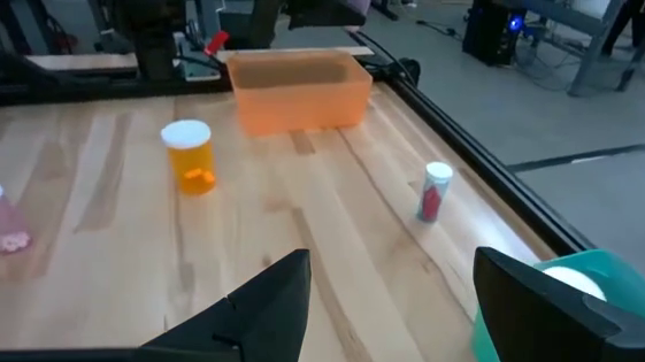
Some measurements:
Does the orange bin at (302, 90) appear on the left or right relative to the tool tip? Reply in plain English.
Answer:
The orange bin at (302, 90) lies to the gripper's left.
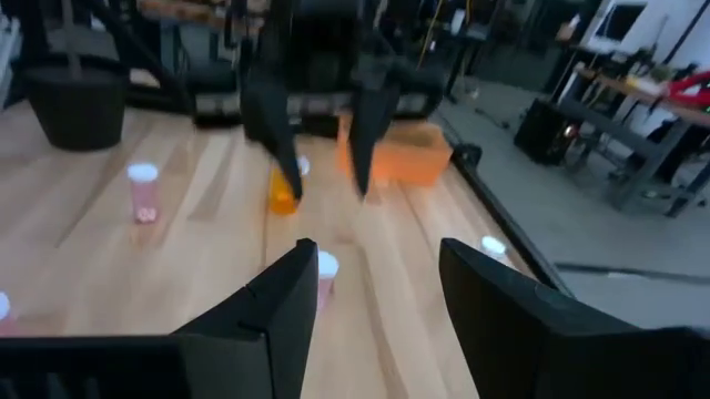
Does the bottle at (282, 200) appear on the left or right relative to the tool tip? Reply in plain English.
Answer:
The bottle at (282, 200) lies to the gripper's left.
